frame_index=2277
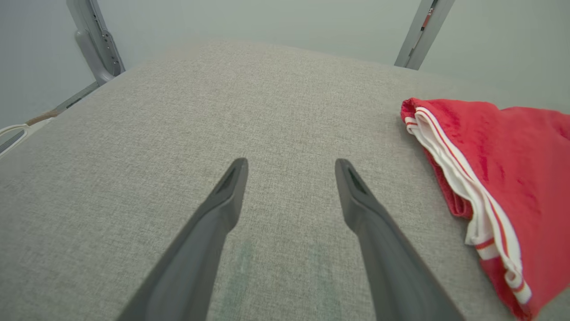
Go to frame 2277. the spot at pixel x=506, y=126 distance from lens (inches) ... 7.7
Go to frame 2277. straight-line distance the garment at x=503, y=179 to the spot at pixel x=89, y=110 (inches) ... 15.6
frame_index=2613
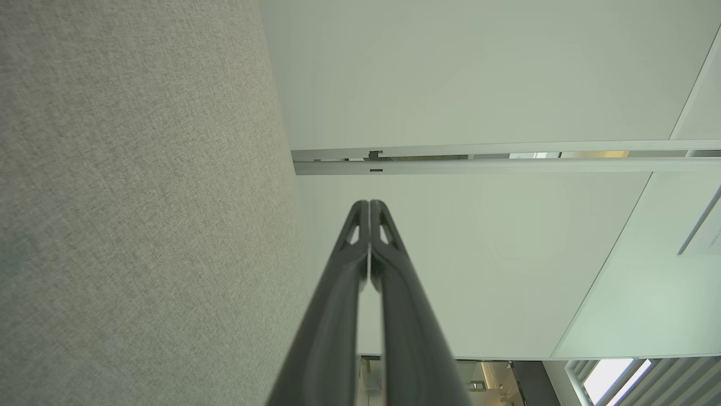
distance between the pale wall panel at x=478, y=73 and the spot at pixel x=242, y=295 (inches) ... 24.5
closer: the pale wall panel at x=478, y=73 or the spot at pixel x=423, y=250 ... pale wall panel at x=478, y=73
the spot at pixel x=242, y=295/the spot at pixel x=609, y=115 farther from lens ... spot at pixel x=609, y=115
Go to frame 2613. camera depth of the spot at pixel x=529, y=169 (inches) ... 28.2
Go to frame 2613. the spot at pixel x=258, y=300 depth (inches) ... 11.9
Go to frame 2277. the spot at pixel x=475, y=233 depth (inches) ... 6.0
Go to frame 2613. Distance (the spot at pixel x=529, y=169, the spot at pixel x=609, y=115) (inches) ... 8.2
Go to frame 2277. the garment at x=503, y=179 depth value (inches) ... 6.5
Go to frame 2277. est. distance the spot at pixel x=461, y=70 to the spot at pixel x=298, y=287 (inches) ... 31.3
